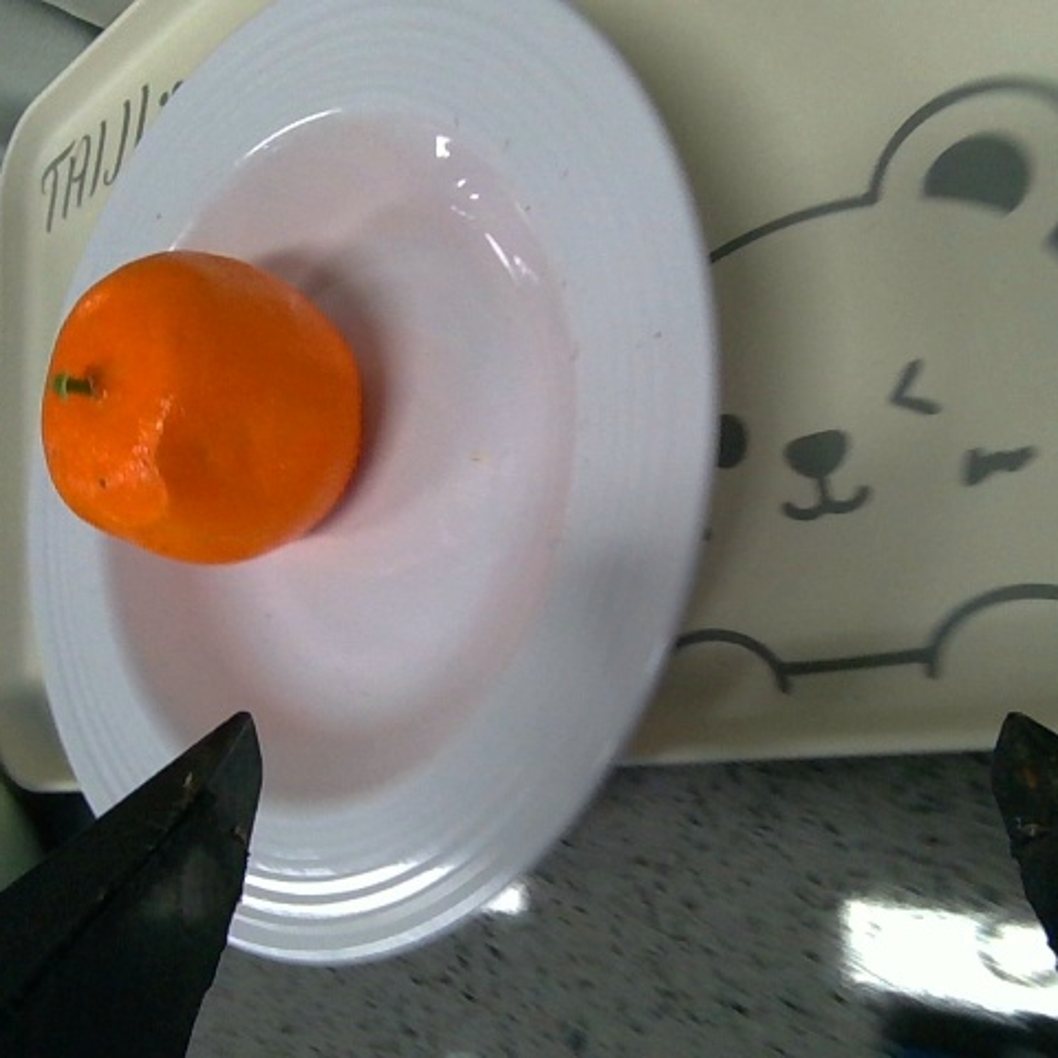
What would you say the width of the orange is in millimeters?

Looks like 66 mm.

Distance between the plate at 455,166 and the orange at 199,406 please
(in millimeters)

About 79 mm, straight-line.

